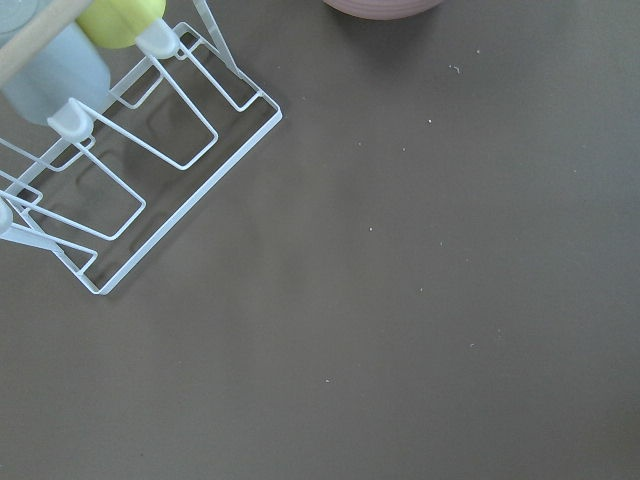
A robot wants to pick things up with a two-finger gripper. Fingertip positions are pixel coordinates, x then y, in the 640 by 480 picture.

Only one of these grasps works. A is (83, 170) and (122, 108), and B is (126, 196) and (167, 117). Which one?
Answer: A

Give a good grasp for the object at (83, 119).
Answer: [[45, 154], [141, 120]]

